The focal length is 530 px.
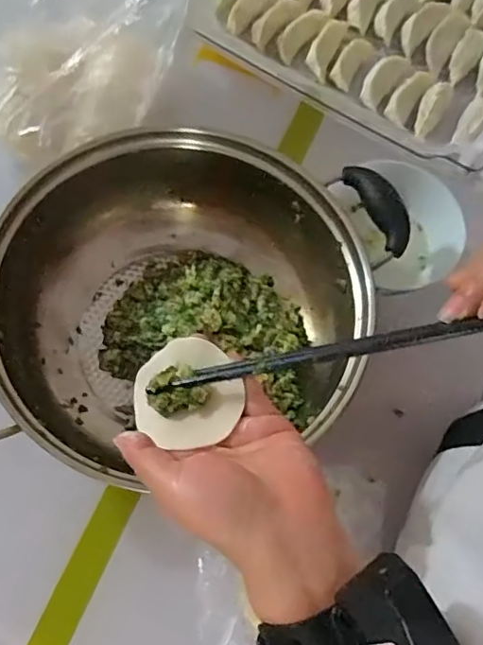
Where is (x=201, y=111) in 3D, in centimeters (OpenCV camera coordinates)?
(-4.8, -23.4, 63.4)

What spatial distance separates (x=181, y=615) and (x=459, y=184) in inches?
17.41

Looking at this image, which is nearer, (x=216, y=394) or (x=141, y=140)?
(x=216, y=394)

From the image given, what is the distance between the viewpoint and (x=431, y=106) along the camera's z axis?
1.921ft

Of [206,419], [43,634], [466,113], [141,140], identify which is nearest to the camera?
[206,419]

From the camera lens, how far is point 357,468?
44.3 cm

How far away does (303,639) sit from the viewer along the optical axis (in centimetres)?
23.0

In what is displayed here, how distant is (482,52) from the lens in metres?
0.637

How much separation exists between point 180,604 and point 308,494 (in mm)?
207

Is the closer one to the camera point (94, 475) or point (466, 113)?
point (94, 475)

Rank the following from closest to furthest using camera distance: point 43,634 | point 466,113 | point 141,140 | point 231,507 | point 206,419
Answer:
point 231,507 < point 206,419 < point 43,634 < point 141,140 < point 466,113

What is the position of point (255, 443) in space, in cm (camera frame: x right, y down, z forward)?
(0.8, 6.9, 29.8)

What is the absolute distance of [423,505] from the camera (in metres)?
0.410

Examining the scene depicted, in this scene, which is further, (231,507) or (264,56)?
(264,56)

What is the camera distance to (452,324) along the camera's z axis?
0.278m

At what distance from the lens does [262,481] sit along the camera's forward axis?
0.855ft

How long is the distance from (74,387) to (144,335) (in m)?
0.077

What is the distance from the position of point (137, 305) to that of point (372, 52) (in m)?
0.385

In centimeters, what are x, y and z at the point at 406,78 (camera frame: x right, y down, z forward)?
(16.9, -25.0, 61.4)

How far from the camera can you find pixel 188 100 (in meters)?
0.624

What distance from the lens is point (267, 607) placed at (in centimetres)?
23.9

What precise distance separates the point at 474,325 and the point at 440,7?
50.4cm

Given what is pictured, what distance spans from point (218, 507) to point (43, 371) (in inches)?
10.09
